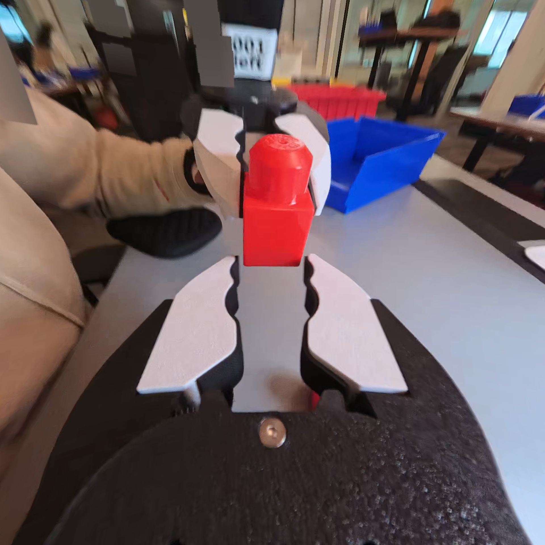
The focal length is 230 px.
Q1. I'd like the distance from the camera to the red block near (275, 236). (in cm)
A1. The depth of the red block near (275, 236) is 11.0 cm.

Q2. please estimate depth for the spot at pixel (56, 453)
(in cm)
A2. Measured from the camera, the spot at pixel (56, 453) is 5.0 cm away.

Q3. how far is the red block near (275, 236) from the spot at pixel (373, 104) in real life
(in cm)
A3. As the crow flies, the spot at pixel (373, 104) to the red block near (275, 236) is 87.6 cm.

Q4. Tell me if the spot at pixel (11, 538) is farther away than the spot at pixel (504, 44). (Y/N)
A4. N.

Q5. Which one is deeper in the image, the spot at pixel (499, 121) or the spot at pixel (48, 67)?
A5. Between the spot at pixel (48, 67) and the spot at pixel (499, 121), the more distant from the lens is the spot at pixel (48, 67).

